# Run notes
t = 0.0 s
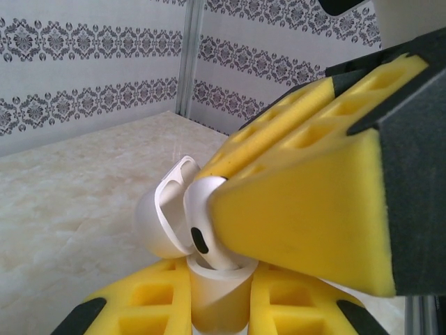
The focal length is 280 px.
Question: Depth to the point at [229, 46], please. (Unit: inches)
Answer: 31.0

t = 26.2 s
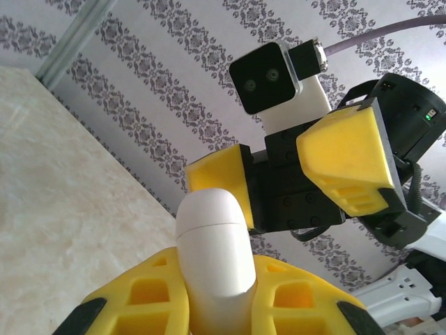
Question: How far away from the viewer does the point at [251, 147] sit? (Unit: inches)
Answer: 27.5

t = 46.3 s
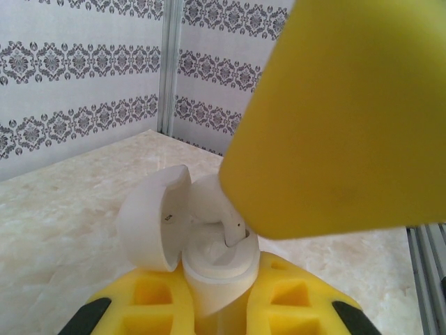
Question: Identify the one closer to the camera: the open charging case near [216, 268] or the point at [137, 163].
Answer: open charging case near [216, 268]

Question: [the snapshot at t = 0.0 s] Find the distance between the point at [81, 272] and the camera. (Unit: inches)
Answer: 13.5

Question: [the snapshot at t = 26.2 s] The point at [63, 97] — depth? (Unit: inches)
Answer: 29.6

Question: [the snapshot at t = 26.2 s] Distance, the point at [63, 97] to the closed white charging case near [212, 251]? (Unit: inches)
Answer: 32.9

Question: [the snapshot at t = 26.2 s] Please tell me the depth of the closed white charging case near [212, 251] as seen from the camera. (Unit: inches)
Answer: 2.7

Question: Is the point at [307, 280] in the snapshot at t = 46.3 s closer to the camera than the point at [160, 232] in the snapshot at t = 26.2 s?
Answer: Yes.

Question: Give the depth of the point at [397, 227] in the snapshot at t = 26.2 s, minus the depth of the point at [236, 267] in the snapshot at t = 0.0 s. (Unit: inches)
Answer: 6.8

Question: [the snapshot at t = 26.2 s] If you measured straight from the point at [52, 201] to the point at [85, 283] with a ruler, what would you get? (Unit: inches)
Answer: 5.8

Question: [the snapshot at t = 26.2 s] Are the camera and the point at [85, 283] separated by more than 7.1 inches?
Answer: Yes.

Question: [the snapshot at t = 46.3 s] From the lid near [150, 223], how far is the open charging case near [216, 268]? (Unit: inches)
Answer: 0.7

